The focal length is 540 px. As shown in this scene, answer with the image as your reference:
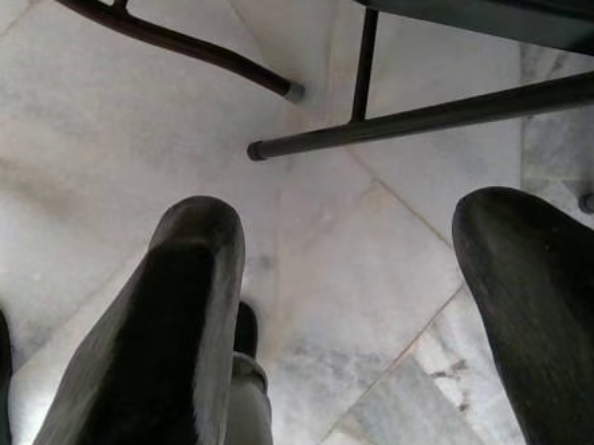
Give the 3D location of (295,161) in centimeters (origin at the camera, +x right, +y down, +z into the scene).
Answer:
(-0.2, -7.7, 67.8)

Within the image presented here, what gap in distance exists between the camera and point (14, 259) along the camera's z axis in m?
0.643

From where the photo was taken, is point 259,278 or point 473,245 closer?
point 473,245

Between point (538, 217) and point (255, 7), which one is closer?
point (538, 217)

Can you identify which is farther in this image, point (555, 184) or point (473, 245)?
point (555, 184)

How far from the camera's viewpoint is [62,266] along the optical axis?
0.647 metres

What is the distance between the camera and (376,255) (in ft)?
2.230

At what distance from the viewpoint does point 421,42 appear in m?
0.700

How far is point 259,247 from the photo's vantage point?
26.33 inches

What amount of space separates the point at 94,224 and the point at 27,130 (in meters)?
0.146

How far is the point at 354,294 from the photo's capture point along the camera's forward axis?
0.675 meters

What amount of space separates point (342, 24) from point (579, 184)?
0.369 metres

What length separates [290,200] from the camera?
675mm

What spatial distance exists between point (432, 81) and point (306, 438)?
472 millimetres

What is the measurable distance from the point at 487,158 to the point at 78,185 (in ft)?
1.691

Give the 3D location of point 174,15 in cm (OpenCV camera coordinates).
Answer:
(-15.7, -26.6, 67.7)

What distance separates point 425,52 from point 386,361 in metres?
0.394

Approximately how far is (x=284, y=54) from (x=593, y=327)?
661mm

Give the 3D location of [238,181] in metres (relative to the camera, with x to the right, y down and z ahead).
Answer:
(-0.073, -0.051, 0.671)

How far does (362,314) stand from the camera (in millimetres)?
675

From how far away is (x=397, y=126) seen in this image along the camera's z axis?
19.19 inches
